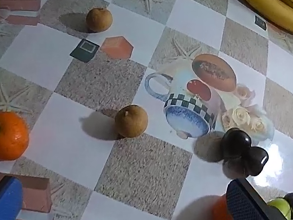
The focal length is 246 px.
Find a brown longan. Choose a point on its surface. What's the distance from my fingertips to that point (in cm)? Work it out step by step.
Where the fingertips would meet: pixel (121, 169), depth ≈ 13.1 cm
Brown longan: pixel (131, 121), depth ≈ 18.7 cm
Forward = object depth - fingertip depth = 18.7 - 13.1 = 5.6 cm
Right of the fingertips ≈ 0.7 cm
Down from the fingertips ≈ -2.3 cm
Total distance = √(forward² + right² + down²) = √(5.6² + 0.7² + (-2.3)²) = 6.1 cm
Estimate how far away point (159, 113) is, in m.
0.217
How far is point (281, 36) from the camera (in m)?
0.290
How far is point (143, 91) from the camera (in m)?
0.224
